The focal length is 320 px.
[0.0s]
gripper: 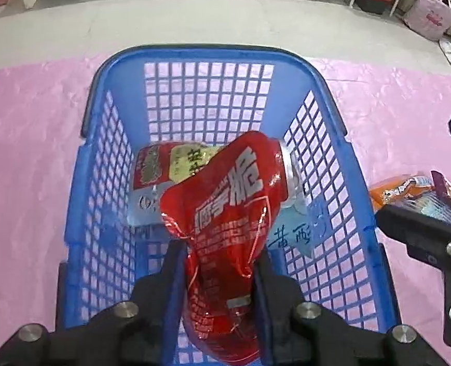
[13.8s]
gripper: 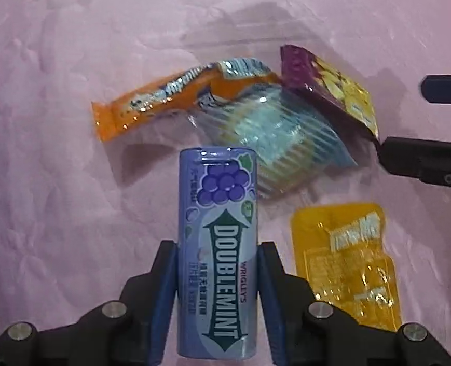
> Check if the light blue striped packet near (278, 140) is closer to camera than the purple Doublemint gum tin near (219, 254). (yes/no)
no
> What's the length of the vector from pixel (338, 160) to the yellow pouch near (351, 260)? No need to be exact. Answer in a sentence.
Measured in 3D, the distance from pixel (338, 160) to the yellow pouch near (351, 260) is 57 mm.
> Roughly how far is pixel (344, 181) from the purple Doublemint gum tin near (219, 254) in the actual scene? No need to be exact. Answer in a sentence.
The distance of pixel (344, 181) from the purple Doublemint gum tin near (219, 254) is about 115 mm.
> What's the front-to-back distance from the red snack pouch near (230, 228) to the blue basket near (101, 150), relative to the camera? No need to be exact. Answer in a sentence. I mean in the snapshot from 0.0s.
Seen from the camera, the blue basket near (101, 150) lies further off than the red snack pouch near (230, 228) by about 103 mm.
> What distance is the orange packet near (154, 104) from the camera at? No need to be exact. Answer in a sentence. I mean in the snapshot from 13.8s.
Along the camera's viewing axis, the orange packet near (154, 104) is 158 mm out.
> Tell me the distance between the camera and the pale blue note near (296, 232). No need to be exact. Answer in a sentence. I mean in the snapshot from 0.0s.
The z-distance from the camera to the pale blue note near (296, 232) is 233 mm.
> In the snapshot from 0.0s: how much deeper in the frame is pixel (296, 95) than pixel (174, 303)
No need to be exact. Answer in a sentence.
Relative to the camera, pixel (296, 95) is deeper than pixel (174, 303) by 177 mm.
